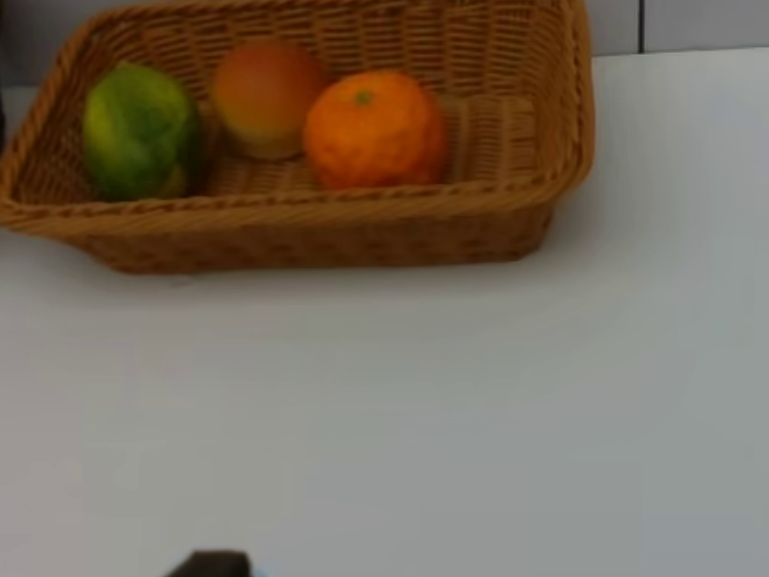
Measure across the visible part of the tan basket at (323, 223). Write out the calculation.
Physical size ≈ 29.8 cm
Opposite edges: (4, 153), (595, 114)
Apparent size = √((595 - 4)² + (153 - 114)²) = 592 px
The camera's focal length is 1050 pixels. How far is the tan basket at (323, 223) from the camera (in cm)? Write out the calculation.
Depth = focal length × physical size / apparent size = 1050 × 29.8 / 592 = 52.9 cm
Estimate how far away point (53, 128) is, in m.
0.57
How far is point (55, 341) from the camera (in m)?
0.54
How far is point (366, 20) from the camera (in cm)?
62.0
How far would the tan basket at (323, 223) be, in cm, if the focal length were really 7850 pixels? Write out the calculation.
Depth = focal length × physical size / apparent size = 7850 × 29.8 / 592 = 395.2 cm
